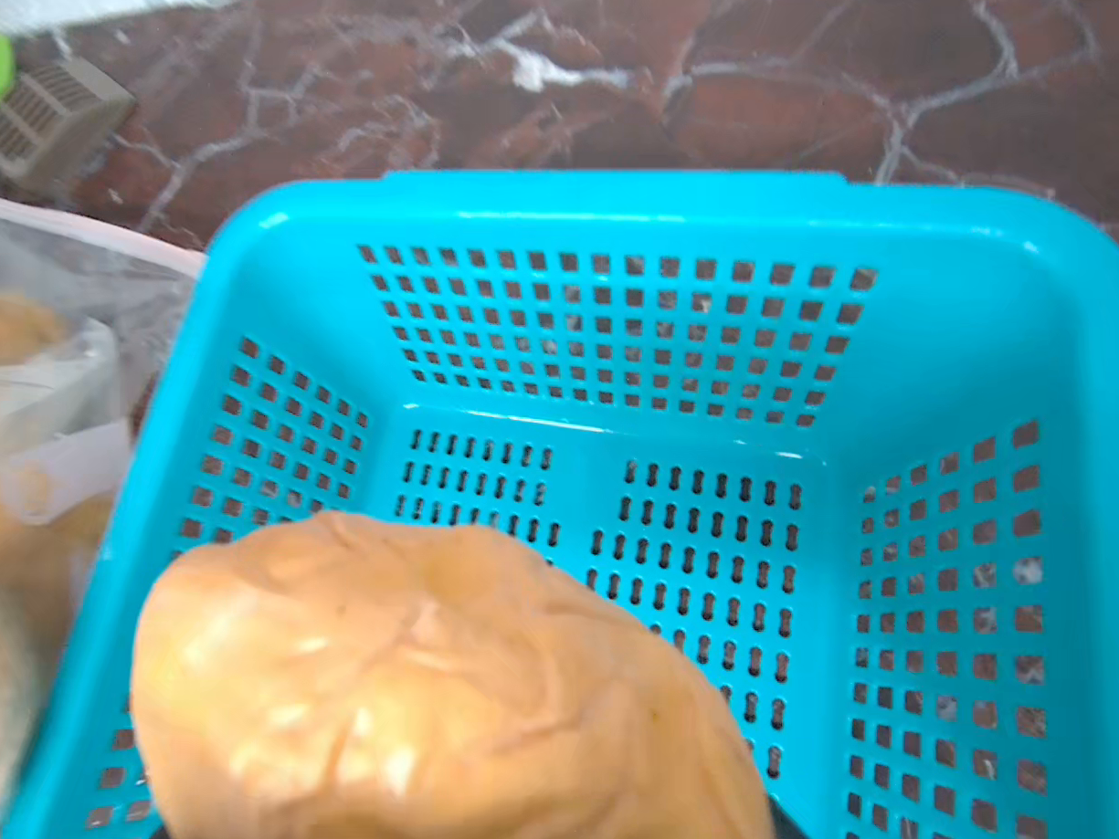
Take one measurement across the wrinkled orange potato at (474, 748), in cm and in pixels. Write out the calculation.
True size ≈ 7.1 cm
Edges: (139, 748), (751, 748)
Apparent size = 751 - 139 = 612 px
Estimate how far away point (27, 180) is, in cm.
40.9
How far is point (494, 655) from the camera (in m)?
0.07
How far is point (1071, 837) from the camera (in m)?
0.12
